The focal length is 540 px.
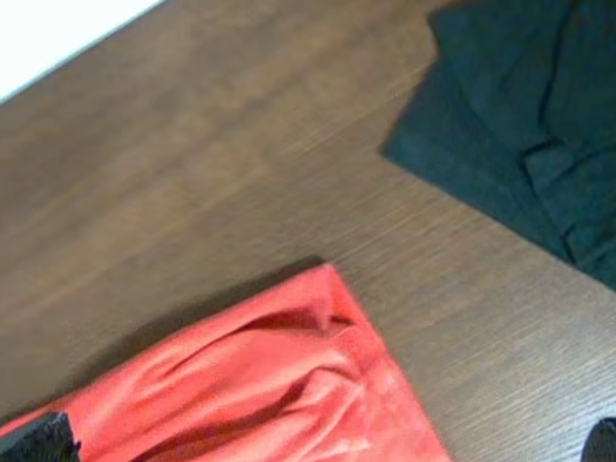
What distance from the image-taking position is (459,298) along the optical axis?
34.8cm

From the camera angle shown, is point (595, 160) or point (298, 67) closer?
point (595, 160)

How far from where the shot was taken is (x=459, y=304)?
13.68 inches

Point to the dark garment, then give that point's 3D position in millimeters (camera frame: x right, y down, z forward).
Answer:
(600, 115), at (189, -74, 341)

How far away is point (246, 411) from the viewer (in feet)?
1.122

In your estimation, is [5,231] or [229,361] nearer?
[229,361]

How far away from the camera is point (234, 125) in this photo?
38.2cm

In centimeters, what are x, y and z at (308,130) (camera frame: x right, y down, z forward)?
(0.1, -6.9, 37.4)

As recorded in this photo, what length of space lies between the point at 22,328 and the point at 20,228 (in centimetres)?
7.2

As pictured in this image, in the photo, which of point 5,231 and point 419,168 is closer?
point 419,168

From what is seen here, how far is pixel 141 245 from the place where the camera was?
383mm

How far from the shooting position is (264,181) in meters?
0.375

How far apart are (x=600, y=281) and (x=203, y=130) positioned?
28.4 centimetres

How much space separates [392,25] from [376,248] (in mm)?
155

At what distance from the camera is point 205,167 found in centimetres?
38.2

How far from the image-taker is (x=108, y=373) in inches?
14.16

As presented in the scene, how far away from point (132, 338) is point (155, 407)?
0.053 m

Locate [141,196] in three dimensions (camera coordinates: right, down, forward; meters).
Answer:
(-0.117, -0.024, 0.386)
